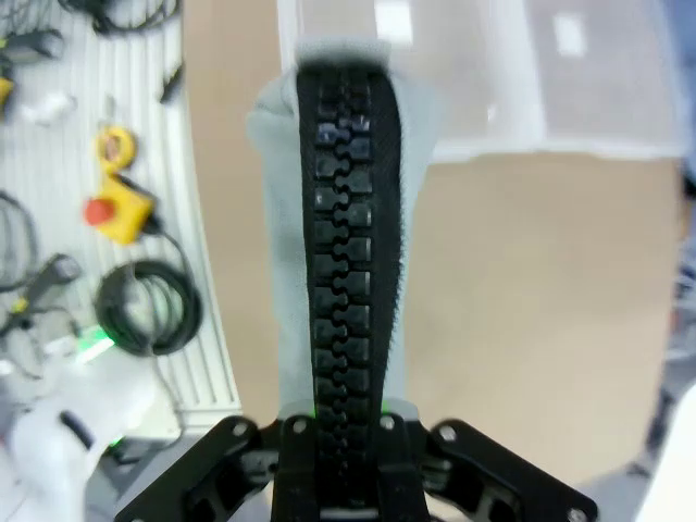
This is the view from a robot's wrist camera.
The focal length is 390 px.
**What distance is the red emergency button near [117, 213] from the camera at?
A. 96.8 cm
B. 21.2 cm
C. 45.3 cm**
C.

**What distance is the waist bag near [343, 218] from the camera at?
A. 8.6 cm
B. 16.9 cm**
A.

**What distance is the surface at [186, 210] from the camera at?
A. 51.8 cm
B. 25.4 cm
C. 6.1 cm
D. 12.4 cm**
A.

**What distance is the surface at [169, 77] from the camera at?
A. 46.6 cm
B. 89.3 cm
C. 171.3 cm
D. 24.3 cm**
A.

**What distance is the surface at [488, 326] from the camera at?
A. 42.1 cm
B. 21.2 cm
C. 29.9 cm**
A.

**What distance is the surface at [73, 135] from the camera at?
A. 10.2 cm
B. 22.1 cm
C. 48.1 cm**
C.

